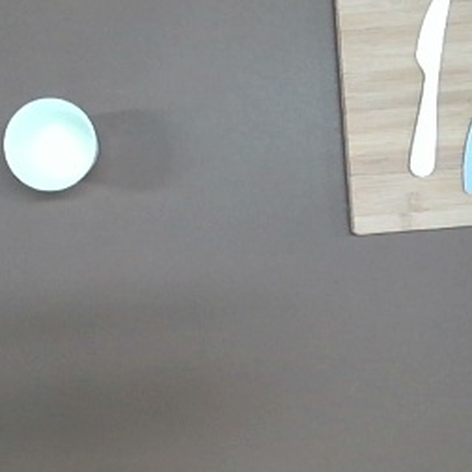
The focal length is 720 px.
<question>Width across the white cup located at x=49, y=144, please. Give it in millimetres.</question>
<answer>76 millimetres</answer>
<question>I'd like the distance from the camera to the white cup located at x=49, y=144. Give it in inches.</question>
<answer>23.8 inches</answer>
